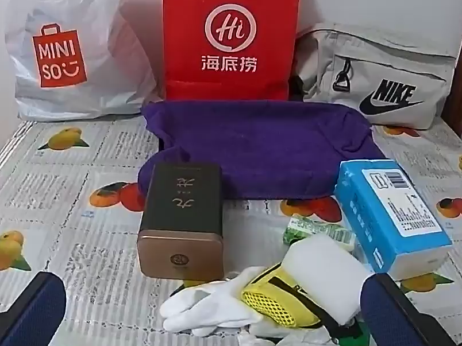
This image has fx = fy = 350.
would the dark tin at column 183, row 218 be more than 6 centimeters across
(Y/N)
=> Y
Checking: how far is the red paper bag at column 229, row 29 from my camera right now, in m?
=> 0.555 meters
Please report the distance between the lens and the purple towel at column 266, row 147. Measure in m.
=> 0.547 meters
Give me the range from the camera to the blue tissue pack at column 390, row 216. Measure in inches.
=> 13.9 inches
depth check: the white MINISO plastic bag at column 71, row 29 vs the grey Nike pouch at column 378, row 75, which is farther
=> The grey Nike pouch
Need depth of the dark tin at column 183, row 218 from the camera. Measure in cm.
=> 33.4 centimeters
